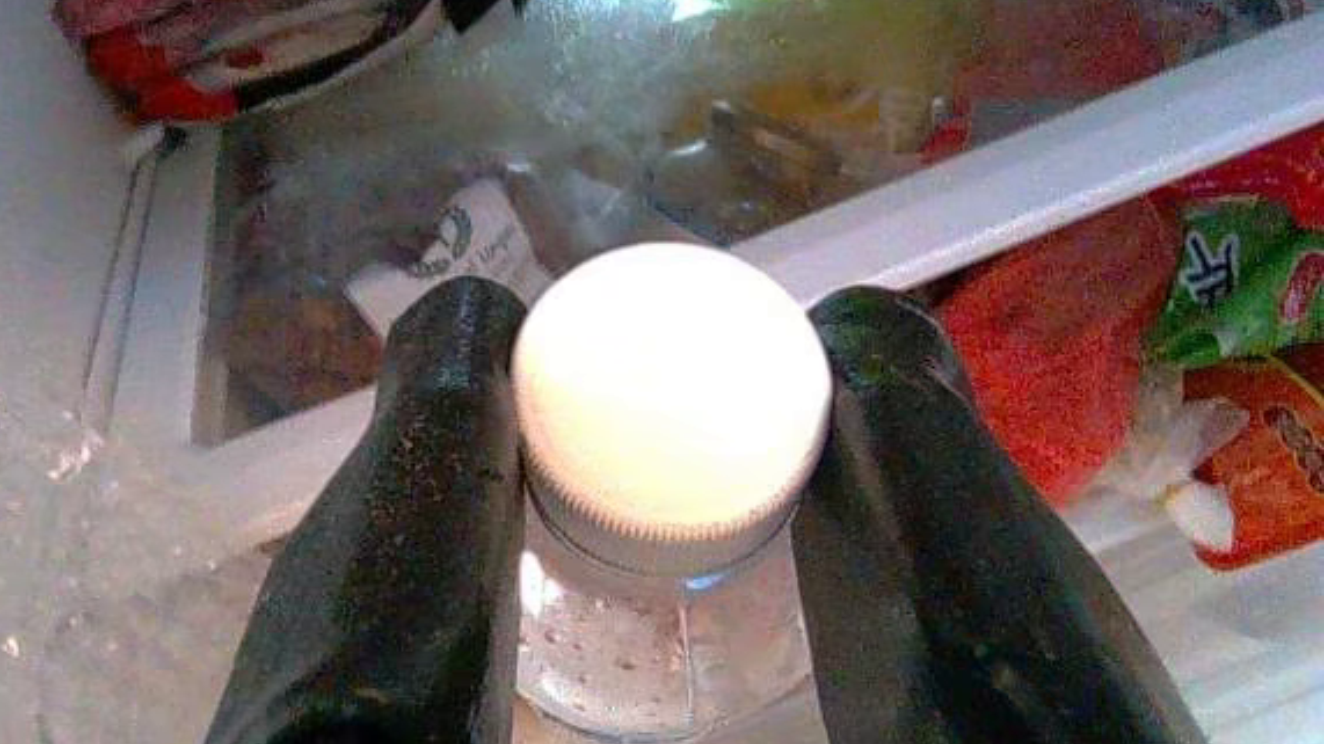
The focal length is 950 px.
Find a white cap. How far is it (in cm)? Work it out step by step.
Position in the image: (671, 369)
Opposite edges: (671, 244), (671, 573)
Apparent size = 573 − 244 = 329 px
Actual size ≈ 3.0 cm
Distance from the camera = focal length × actual size ÷ apparent size = 950 × 3.0 ÷ 329 = 8.7 cm
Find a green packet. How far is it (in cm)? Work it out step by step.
Position in the image: (1244, 293)
Opposite edges: (1235, 198), (1235, 355)
Apparent size = 355 − 198 = 157 px
Actual size ≈ 6.1 cm
Distance from the camera = focal length × actual size ÷ apparent size = 950 × 6.1 ÷ 157 = 36.9 cm
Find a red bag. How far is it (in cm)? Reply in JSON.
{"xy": [1049, 323], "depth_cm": 36.7}
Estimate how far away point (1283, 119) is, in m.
0.290
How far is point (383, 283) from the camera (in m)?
0.346
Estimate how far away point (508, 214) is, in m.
0.367
